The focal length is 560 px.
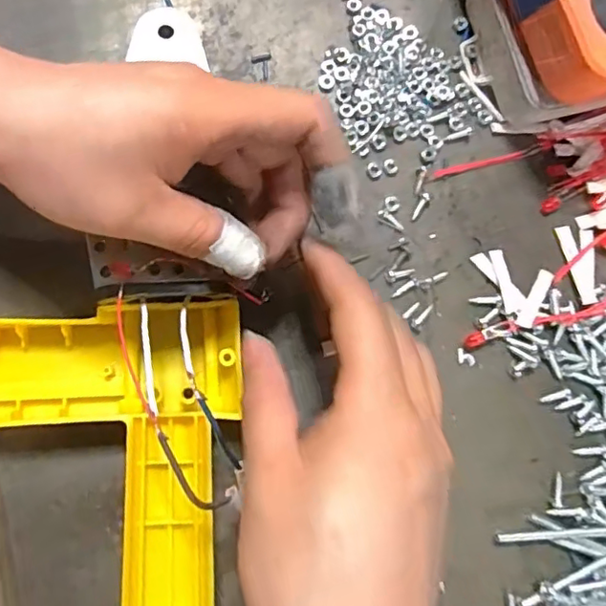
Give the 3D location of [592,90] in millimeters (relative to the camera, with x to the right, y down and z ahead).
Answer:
(114, -89, 233)

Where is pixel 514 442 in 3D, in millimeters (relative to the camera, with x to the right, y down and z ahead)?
(91, 56, 290)

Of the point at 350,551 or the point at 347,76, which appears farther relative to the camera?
the point at 347,76

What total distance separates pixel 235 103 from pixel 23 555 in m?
0.213

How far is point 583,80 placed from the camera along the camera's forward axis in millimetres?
229

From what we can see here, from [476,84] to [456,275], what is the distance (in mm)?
95

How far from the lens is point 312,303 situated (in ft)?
0.886

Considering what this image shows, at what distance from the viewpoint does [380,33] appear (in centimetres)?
26.9

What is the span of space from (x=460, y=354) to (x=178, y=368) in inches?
5.11

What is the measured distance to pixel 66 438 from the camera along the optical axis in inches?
10.02

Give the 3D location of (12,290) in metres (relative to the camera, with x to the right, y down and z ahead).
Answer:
(-0.137, -0.007, 0.250)

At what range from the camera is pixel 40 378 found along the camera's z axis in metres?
0.243

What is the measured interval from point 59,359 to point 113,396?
30mm

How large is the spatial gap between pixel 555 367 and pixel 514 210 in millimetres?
73

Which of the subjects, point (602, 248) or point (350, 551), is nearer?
point (350, 551)

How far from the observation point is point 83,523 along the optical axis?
0.841 ft

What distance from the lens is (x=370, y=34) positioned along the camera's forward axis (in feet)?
0.877

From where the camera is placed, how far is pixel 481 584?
0.947 feet

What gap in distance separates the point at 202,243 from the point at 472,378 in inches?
6.02

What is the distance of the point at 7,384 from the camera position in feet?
0.787
